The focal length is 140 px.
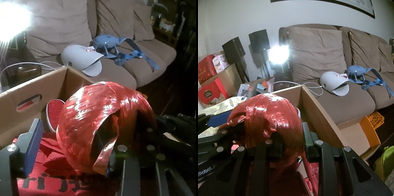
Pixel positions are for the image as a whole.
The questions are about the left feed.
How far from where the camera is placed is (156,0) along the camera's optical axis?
1864 millimetres

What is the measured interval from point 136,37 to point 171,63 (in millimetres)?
544

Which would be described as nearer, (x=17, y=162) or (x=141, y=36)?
(x=17, y=162)

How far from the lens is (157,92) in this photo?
1.459 meters

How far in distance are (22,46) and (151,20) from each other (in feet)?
6.337

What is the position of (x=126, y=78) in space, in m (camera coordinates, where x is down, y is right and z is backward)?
(-0.113, 0.171, -0.786)

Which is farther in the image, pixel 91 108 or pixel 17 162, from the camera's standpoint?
pixel 91 108

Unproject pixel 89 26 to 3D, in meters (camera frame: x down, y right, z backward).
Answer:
(-0.559, -0.047, -0.967)

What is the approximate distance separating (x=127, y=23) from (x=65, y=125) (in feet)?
4.477

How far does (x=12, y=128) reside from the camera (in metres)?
0.266

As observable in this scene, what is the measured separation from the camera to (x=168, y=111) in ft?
4.250

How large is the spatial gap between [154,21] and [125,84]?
1.630 m

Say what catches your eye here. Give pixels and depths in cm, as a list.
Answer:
- open cardboard box (6,109): 22.4 cm

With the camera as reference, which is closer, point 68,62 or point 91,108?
point 91,108

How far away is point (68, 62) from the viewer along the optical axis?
648 millimetres

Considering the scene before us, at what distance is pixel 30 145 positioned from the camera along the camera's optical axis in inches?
3.03

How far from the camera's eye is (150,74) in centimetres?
91.1

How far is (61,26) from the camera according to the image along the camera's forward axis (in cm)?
70.1
